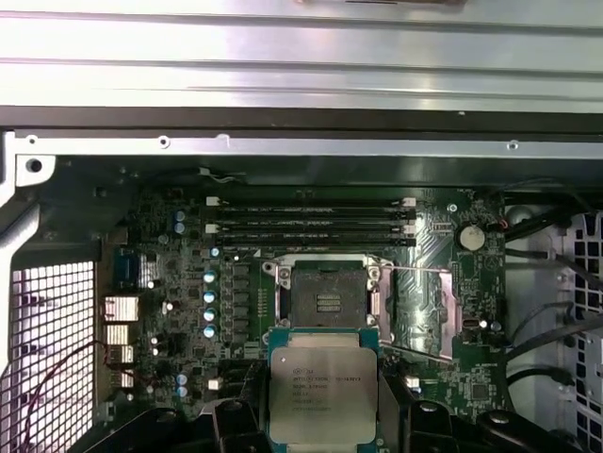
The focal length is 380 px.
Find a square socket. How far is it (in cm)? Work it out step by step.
Position in the image: (325, 300)
Endpoints: (291, 298), (366, 298)
Size in the image = 366 - 291 = 75 px
Physical size ~ 5.9 cm
Distance from the camera = focal length * physical size / size in the image = 380 * 5.9 / 75 = 29.9 cm
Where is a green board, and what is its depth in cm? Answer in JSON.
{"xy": [171, 312], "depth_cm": 29.0}
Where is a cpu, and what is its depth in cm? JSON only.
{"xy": [322, 391], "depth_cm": 14.8}
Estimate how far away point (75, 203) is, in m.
0.185
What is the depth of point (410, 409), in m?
0.109
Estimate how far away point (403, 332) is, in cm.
29.6
